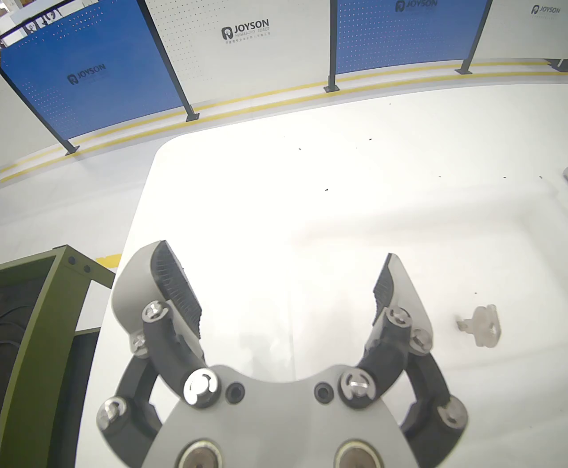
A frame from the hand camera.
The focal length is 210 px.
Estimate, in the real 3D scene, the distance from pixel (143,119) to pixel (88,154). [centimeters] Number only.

66

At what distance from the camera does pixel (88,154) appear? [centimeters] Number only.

204

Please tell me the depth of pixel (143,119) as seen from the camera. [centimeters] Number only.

219

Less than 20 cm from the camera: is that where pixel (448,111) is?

No.

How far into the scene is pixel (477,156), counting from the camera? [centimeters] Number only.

27

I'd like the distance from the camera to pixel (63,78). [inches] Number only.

66

